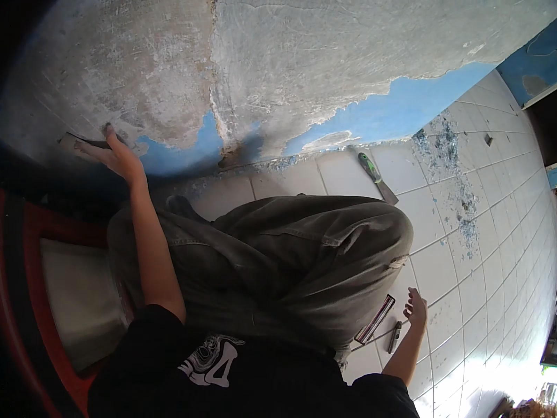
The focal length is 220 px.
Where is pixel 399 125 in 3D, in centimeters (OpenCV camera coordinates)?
(38.1, -27.6, 57.7)

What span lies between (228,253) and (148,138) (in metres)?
0.278

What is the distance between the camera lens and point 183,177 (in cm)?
55.8

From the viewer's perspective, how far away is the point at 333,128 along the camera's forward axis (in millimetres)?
534

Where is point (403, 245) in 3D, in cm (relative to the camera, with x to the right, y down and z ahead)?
(21.5, 6.3, 32.4)

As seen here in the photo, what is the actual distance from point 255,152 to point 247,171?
7.5 cm

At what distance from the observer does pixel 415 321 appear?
393mm

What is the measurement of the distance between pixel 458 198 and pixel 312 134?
0.666 metres

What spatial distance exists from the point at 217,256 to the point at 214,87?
11.85 inches

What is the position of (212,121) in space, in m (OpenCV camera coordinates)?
(-0.130, -0.165, 0.374)

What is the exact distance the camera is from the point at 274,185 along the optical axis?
2.004ft

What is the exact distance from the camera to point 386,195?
62.2cm

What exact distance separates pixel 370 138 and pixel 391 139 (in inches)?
4.36

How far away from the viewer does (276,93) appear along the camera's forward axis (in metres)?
0.347

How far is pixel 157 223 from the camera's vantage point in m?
0.323

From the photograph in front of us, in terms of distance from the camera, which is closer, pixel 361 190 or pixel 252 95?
pixel 252 95

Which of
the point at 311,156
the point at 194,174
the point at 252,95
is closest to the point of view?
the point at 252,95

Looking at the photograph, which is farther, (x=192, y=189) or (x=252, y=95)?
(x=192, y=189)

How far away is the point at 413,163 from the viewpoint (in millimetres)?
666

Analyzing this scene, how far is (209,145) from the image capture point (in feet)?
1.500

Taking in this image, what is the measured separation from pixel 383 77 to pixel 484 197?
0.855 metres

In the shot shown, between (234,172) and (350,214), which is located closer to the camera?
(350,214)

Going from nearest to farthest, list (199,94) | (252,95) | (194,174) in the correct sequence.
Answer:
(199,94) < (252,95) < (194,174)
